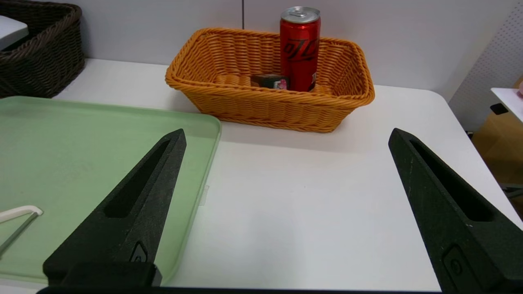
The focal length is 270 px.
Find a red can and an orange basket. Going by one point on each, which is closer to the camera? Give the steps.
Red can: at (300, 17), depth ≈ 34.9 cm
Orange basket: at (226, 54), depth ≈ 50.2 cm
Comparison: 34.9 < 50.2
Closer: red can
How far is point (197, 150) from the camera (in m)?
0.386
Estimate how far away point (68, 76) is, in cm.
49.0
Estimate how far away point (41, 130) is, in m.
0.401
